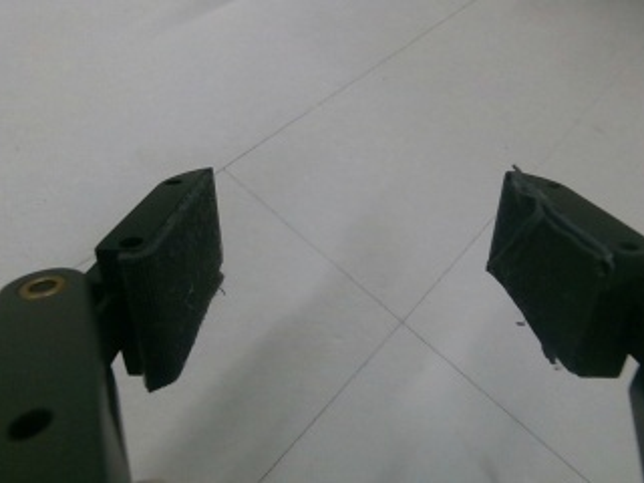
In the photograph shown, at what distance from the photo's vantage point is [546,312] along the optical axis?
8.9 cm

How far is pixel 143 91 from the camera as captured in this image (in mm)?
198

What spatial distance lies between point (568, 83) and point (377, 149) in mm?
117

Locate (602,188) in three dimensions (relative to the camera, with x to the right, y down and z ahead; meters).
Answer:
(0.123, -0.023, 0.188)

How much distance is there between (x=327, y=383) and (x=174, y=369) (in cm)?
6.1

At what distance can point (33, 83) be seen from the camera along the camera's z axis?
0.196 metres

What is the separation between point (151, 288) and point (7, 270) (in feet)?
0.340

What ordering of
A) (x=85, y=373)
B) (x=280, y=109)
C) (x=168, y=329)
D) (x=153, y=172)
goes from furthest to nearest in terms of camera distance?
(x=280, y=109)
(x=153, y=172)
(x=168, y=329)
(x=85, y=373)

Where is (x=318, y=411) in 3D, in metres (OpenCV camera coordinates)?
(-0.001, 0.051, 0.132)

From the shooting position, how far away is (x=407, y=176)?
18.3 cm

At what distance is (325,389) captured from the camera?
0.136 meters

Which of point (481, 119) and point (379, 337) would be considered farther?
point (481, 119)

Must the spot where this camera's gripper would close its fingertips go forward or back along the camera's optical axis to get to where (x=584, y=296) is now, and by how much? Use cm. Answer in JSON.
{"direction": "back", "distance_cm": 3.1}

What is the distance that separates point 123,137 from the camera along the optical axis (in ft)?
0.600

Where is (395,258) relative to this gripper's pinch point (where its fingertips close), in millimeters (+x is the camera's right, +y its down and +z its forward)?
(21, 11, 55)

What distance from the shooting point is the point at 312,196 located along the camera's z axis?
6.86 inches

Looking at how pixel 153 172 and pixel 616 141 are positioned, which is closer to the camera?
pixel 153 172

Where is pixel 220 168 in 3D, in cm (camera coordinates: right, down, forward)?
(-4.1, -3.0, 17.8)

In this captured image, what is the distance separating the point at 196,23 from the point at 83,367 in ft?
0.703

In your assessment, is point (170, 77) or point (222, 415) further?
point (170, 77)

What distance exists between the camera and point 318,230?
6.54 inches

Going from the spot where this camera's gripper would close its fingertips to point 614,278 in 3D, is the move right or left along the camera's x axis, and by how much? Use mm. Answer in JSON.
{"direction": "right", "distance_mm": 43}

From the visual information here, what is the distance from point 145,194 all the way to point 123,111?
4.8 cm

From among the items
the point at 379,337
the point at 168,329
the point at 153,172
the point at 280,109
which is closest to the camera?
the point at 168,329

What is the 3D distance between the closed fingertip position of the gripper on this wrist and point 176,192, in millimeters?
40

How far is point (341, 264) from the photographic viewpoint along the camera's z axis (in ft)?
0.523

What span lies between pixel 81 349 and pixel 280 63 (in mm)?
184
